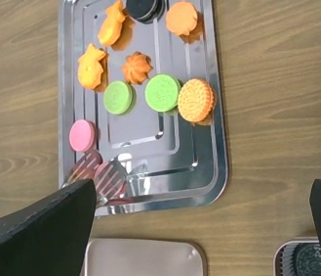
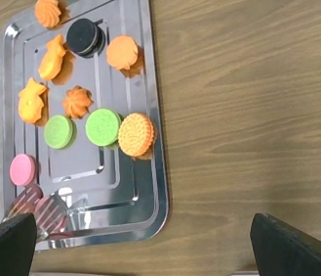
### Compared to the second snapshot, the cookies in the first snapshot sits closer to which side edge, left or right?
right

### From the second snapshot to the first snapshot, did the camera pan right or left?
left

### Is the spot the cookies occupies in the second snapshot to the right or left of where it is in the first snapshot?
left

